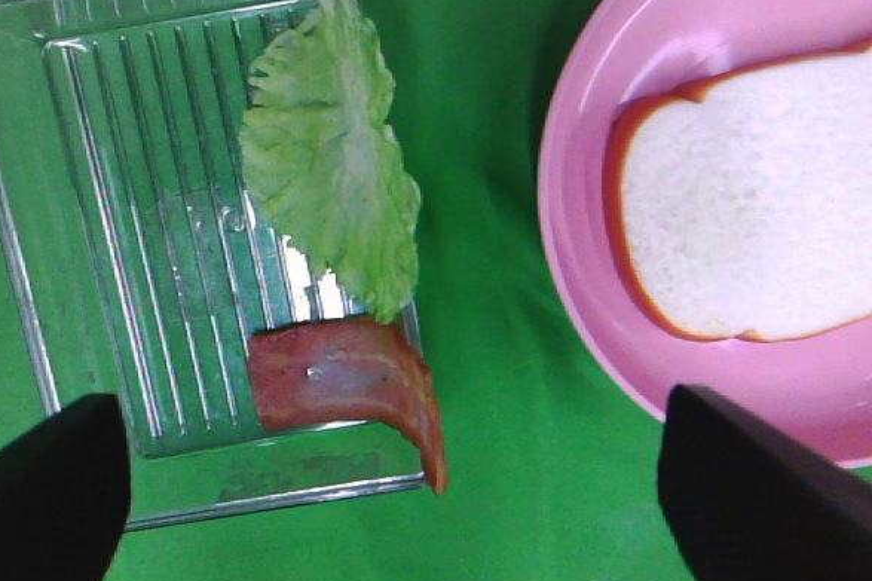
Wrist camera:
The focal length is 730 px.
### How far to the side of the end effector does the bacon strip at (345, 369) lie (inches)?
Estimate: 0.7 inches to the left.

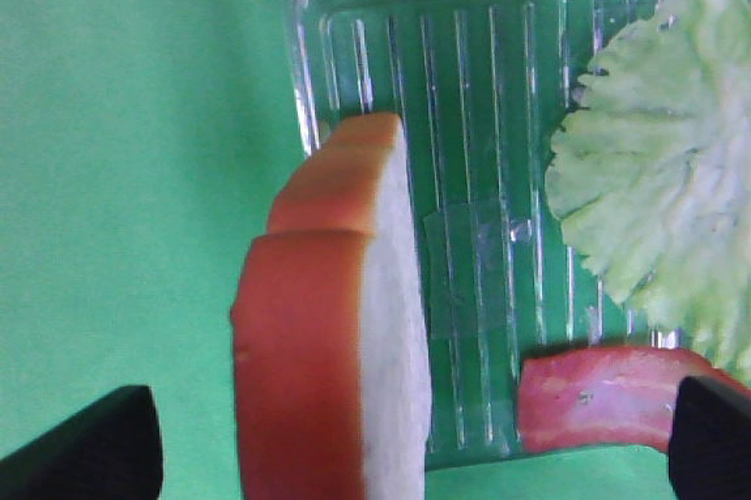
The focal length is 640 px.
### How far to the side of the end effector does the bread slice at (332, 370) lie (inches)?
Estimate: 0.5 inches to the left.

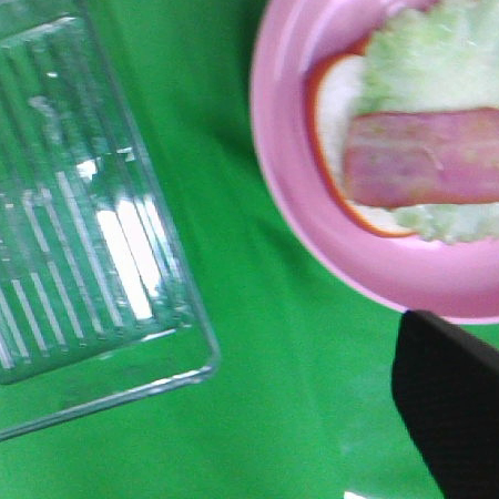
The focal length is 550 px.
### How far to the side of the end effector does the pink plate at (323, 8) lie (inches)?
Estimate: 3.0 inches to the right.

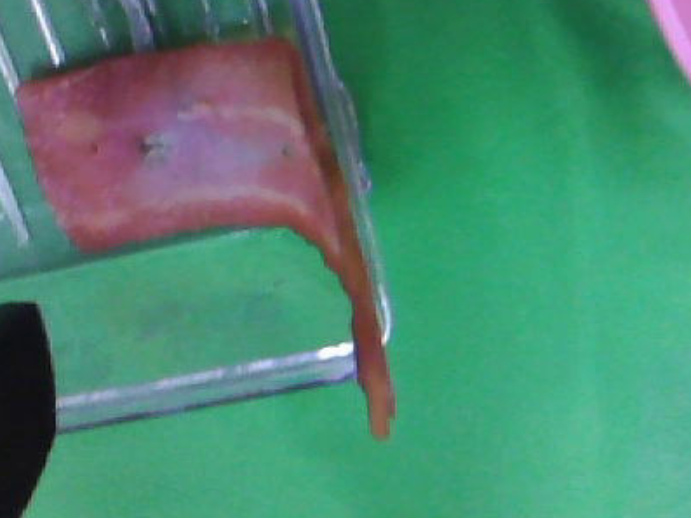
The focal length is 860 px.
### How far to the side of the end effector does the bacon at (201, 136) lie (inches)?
Estimate: 1.6 inches to the left.

